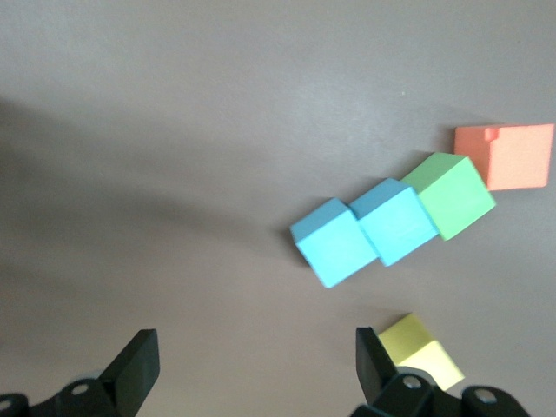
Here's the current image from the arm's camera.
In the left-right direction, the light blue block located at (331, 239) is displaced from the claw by six centimetres right.
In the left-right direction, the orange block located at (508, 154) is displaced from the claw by twenty-three centimetres right.
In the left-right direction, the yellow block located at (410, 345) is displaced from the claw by sixteen centimetres right.
